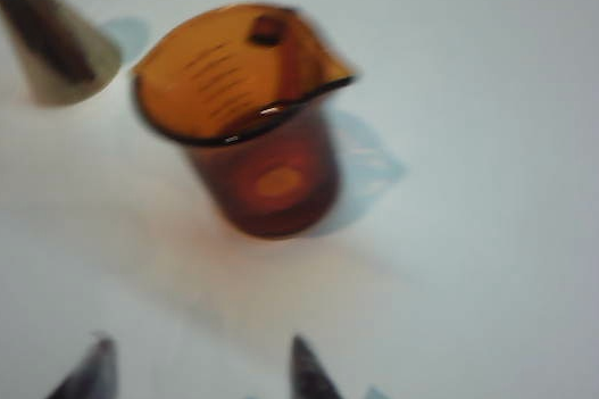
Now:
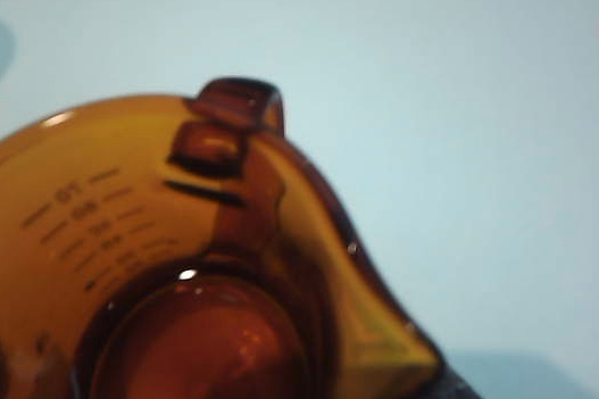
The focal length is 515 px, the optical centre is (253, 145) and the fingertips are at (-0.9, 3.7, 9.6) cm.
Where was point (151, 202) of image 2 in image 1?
[241, 64]
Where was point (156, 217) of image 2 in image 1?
[243, 76]
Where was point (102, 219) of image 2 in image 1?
[219, 72]
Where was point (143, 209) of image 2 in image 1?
[238, 69]
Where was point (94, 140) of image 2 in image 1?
[218, 29]
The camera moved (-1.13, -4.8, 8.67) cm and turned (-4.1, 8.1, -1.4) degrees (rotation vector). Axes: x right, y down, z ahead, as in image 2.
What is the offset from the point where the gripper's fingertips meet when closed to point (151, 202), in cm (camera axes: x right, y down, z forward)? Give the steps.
In image 1: (241, 64)
Lens distortion: small
With the camera's turn undone = (241, 64) rotated by (4.1, -8.1, 1.4) degrees = (169, 23)
Shift in y = 23 - 202 = -179 px
Pixels from centre = 23 - 145 = -122 px
Depth = (focal length * move down - pixels from centre * move ahead) / shift = (515 * (-4.8) - (-122) * 8.67) / (-179) = (-2472 - (-1057.74)) / (-179) = -1414.26 / (-179) = 7.9 cm
Right of the camera = (x - centre x) * depth / focal length = (151 - 253) * 7.9 / 515 = -1.6 cm
Down from the camera = (y - centre y) * depth / focal length = (202 - 145) * 7.9 / 515 = 0.9 cm
Offset = (right, down, depth) - fingertips = (-1.6, 0.9, 7.9) - (-0.9, 3.7, 9.6) = (-0.7, -2.8, -1.7) cm
Would closing now pinch that exact spot? no
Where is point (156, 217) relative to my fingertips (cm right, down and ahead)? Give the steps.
In image 1: (243, 76)
Lens distortion: small
With the camera's turn undone = (243, 76) rotated by (4.1, -8.1, 1.4) degrees = (171, 36)
Shift in y = 36 - 217 = -181 px
Pixels from centre = 36 - 145 = -109 px
Depth = (focal length * move down - pixels from centre * move ahead) / shift = (515 * (-4.8) - (-109) * 8.67) / (-181) = (-2472 - (-945.03)) / (-181) = -1526.97 / (-181) = 8.4 cm
Right of the camera = (x - centre x) * depth / focal length = (156 - 253) * 8.4 / 515 = -1.6 cm
Down from the camera = (y - centre y) * depth / focal length = (217 - 145) * 8.4 / 515 = 1.2 cm
Offset = (right, down, depth) - fingertips = (-1.6, 1.2, 8.4) - (-0.9, 3.7, 9.6) = (-0.7, -2.5, -1.2) cm
Would closing now pinch that exact spot? no
